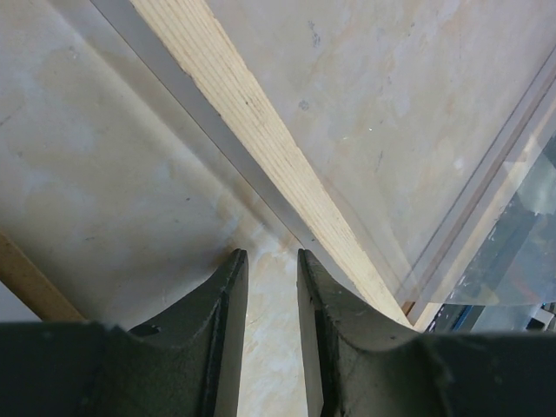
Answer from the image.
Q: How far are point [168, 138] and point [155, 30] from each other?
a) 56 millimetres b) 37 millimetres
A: b
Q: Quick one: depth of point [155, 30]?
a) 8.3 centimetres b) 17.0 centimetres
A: a
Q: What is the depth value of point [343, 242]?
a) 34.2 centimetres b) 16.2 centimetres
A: b
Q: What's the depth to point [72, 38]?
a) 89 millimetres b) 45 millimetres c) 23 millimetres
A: a
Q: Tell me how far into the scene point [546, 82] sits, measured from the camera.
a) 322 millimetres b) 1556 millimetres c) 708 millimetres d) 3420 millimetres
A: a
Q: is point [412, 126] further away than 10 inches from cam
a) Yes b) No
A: b
